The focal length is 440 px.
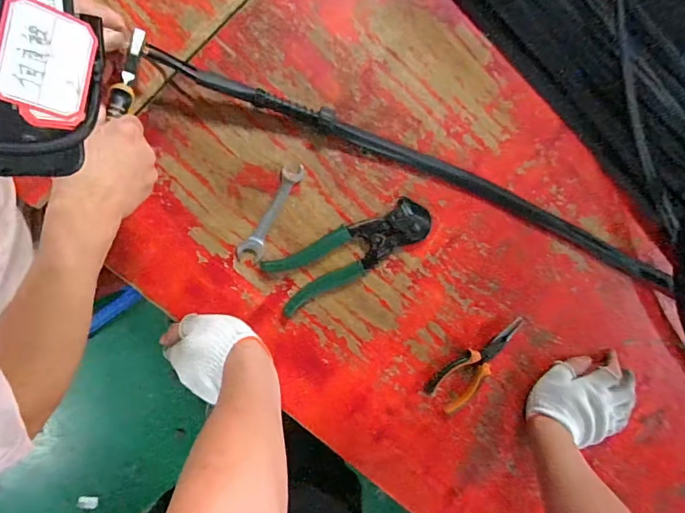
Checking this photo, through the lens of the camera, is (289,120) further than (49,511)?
No

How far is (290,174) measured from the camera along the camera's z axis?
55.7cm

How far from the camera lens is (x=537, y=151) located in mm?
620

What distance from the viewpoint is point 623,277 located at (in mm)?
624

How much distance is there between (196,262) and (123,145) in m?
0.188

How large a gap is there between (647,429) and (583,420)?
16.3 cm

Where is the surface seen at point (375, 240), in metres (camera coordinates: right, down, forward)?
(0.042, -0.020, 0.567)

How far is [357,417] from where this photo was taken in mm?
577

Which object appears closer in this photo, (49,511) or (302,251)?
(302,251)

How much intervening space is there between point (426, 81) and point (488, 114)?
97mm

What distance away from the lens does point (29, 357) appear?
37.6cm

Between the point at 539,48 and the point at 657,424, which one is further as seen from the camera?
the point at 657,424

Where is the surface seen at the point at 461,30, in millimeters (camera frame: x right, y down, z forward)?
(160, -303, 591)

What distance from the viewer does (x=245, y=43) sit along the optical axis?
544 millimetres

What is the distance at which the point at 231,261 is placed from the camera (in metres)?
0.553

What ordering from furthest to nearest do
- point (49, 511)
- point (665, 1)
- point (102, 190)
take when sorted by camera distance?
point (49, 511) → point (665, 1) → point (102, 190)

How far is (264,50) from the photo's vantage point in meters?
0.549

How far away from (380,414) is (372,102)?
0.408m

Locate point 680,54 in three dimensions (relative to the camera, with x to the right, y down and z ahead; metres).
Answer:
(0.386, -0.231, 0.504)

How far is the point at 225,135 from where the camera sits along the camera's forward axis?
0.546 m

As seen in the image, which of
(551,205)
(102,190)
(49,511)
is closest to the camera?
(102,190)

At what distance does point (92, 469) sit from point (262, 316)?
1.078 metres

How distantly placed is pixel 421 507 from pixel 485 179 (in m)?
0.443
